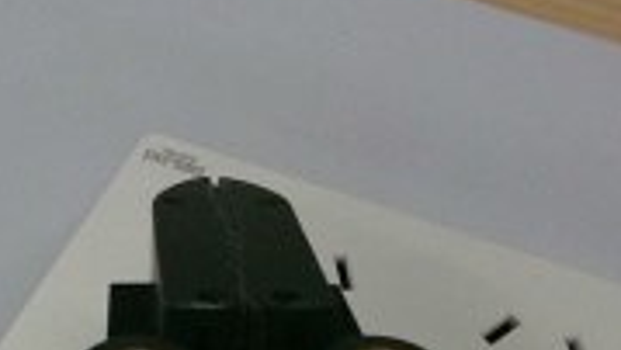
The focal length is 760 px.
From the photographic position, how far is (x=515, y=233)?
196mm

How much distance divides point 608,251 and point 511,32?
7.9cm

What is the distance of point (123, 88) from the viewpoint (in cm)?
21.9

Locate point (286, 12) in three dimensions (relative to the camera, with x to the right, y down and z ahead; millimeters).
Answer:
(-9, -52, 245)

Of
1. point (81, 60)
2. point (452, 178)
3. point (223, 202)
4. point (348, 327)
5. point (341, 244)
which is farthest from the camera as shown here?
point (81, 60)

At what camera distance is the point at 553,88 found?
22.9cm

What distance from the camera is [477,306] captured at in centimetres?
15.1

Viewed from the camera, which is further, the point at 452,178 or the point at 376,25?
the point at 376,25

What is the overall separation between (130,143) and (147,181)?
0.142 ft

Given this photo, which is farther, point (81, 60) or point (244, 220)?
point (81, 60)

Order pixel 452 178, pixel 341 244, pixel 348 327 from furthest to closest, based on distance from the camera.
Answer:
pixel 452 178 > pixel 341 244 > pixel 348 327

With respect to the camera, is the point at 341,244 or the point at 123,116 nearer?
the point at 341,244

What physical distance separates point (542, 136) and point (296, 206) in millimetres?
84

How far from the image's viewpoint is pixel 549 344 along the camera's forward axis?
0.486 feet

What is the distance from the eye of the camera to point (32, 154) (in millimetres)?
200

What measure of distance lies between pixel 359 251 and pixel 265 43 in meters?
0.099

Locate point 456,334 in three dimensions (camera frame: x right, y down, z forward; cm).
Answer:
(2.6, 3.0, 14.7)

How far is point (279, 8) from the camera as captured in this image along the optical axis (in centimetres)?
24.7

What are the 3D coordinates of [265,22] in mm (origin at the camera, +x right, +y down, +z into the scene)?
(-15, -48, 242)

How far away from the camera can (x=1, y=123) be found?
206 mm

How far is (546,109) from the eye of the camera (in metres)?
0.225
